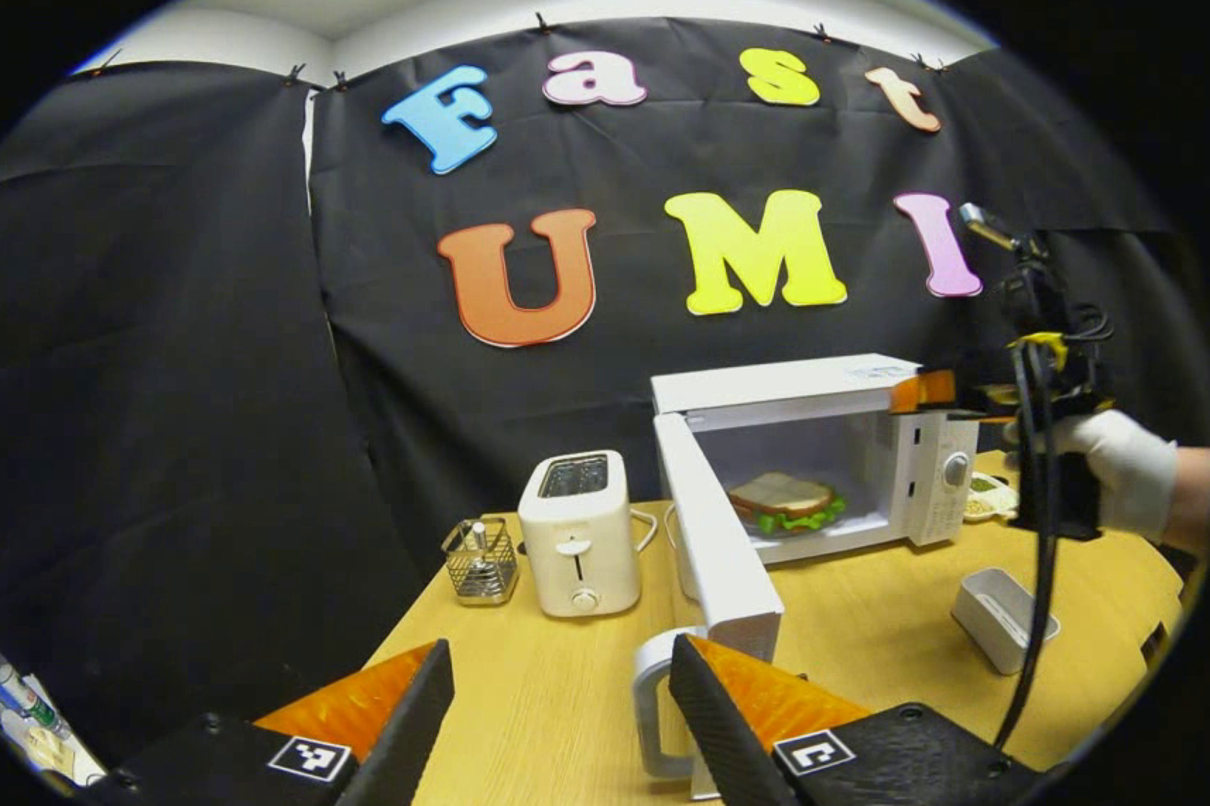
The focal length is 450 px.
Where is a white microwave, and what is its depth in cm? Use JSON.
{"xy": [794, 417], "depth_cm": 42.7}
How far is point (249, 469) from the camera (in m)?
0.61
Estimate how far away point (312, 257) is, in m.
0.70
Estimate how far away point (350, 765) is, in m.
0.06
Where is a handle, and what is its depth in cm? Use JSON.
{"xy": [668, 767], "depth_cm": 19.8}
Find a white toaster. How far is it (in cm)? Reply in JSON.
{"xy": [575, 498], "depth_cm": 47.1}
